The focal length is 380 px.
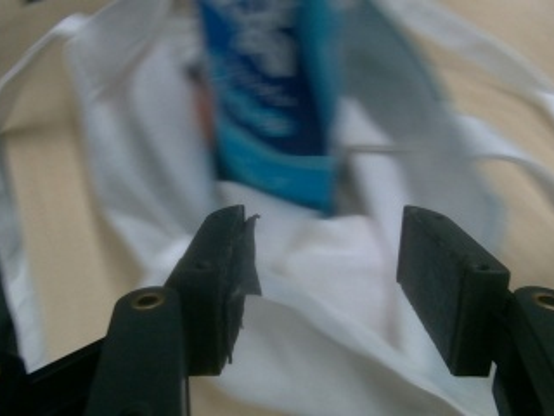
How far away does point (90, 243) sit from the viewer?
0.238 metres

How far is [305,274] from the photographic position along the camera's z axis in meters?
0.217

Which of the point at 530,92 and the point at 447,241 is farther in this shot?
the point at 530,92

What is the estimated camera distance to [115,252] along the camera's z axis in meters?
0.235

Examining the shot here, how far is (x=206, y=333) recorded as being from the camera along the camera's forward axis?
0.071m

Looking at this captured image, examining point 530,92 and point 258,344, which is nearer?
point 258,344

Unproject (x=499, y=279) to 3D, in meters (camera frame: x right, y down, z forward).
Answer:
(0.041, 0.013, 0.068)

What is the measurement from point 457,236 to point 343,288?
5.46 inches

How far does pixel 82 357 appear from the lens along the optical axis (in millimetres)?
64

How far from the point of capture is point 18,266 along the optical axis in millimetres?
231

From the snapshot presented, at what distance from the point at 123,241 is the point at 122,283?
2.8 centimetres

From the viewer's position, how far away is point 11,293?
0.222 metres

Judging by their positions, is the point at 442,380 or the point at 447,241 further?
the point at 442,380

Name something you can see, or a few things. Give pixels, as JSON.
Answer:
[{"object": "blue packet", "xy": [269, 96]}]

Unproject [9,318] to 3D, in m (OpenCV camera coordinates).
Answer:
(-0.207, 0.085, 0.296)

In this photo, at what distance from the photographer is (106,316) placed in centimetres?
21.4

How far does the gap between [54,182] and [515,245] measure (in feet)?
1.009

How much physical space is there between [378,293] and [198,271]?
0.163 meters
